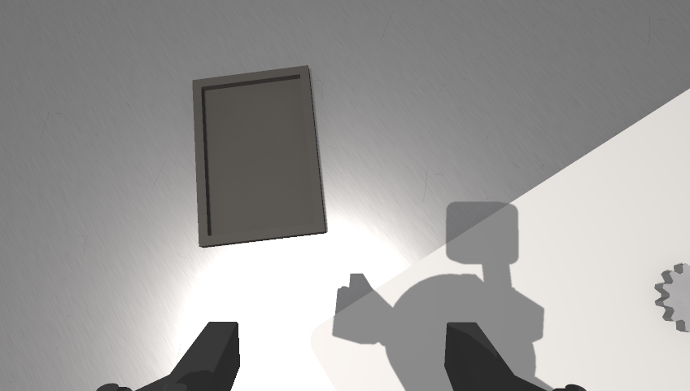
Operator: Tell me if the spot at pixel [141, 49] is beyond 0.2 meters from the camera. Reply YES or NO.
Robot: YES.
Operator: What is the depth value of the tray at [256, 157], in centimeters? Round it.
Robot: 37
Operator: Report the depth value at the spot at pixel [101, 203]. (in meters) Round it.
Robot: 0.37
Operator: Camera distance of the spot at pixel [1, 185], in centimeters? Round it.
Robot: 38
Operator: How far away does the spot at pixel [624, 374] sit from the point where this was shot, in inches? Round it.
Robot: 13
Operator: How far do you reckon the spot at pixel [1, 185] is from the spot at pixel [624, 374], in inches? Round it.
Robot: 20
